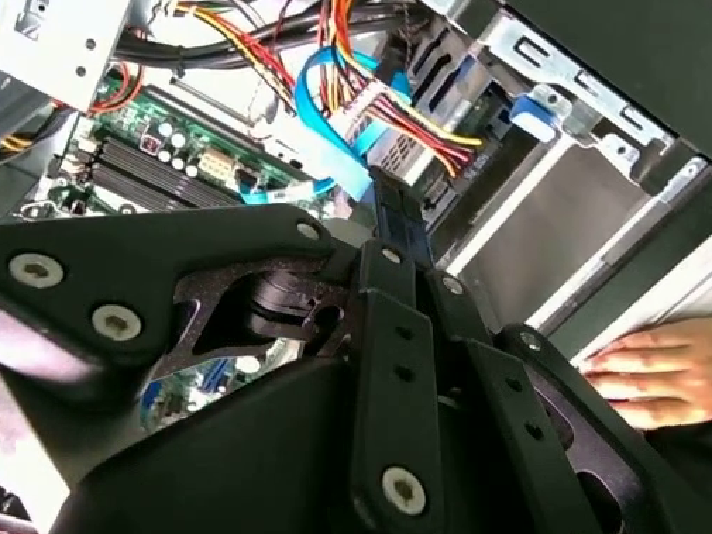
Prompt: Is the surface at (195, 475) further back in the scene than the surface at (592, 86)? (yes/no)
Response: no

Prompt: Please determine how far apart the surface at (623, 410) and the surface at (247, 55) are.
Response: 40.3 cm

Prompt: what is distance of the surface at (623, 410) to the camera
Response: 46.1 cm

